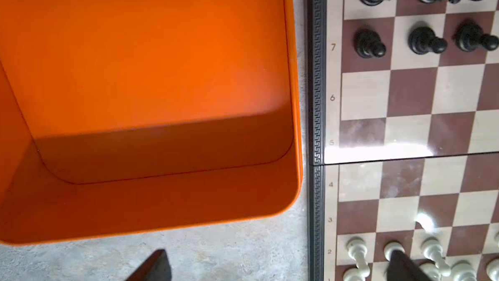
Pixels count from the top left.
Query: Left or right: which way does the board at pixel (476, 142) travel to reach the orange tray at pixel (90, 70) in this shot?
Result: left
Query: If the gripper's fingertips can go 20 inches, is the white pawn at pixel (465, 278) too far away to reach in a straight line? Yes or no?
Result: No.
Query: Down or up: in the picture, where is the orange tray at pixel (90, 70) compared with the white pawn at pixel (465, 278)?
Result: up
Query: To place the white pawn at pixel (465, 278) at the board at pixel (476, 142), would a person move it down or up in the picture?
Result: up
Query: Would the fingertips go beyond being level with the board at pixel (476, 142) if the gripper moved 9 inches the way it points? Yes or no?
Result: Yes.
